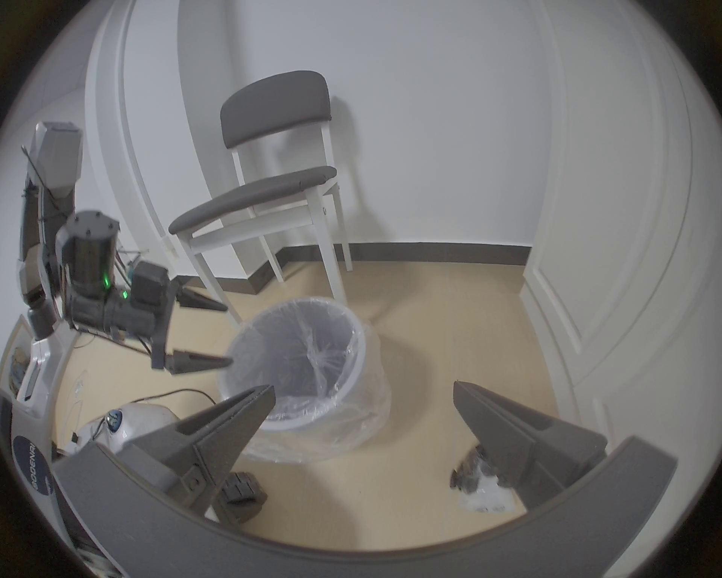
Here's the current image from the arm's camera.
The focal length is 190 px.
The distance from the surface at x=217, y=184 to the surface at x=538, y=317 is 1.170 m.
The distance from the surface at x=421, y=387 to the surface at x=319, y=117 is 0.822 m.
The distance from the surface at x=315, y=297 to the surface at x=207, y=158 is 0.700 m.
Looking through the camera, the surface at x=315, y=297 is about 0.350 m away.
